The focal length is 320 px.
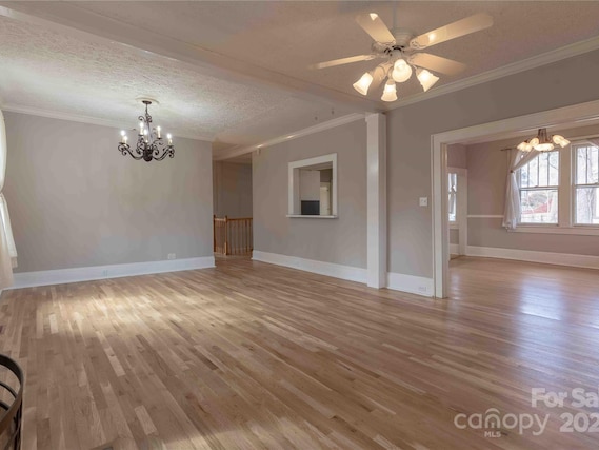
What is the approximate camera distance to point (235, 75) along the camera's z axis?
3.49 meters

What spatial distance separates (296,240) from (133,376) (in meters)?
4.75

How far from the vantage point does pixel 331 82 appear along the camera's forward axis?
13.4ft

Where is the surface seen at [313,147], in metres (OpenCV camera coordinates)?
(0.27, -1.55, 6.43)

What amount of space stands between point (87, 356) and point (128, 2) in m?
2.84

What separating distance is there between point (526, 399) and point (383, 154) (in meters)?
3.69

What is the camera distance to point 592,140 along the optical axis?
20.7 ft

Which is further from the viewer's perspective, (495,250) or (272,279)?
(495,250)

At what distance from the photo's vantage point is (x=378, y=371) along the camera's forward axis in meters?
2.39

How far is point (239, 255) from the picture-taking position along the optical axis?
893cm

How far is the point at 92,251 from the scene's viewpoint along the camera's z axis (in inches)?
227

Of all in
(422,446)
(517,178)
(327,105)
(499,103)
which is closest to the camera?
(422,446)

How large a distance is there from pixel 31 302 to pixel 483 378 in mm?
5200

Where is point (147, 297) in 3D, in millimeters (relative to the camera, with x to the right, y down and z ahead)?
(-2120, 1017, 4564)

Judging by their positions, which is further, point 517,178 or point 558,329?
point 517,178

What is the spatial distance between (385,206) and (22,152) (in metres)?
5.74

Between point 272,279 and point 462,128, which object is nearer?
point 462,128

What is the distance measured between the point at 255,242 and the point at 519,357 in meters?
6.33

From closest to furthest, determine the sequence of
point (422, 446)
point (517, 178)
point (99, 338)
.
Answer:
point (422, 446), point (99, 338), point (517, 178)

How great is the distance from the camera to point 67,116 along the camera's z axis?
5.46 m

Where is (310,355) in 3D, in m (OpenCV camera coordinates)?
(0.09, 1.08, 2.67)

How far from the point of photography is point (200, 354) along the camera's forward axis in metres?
2.73

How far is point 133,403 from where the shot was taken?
2038mm
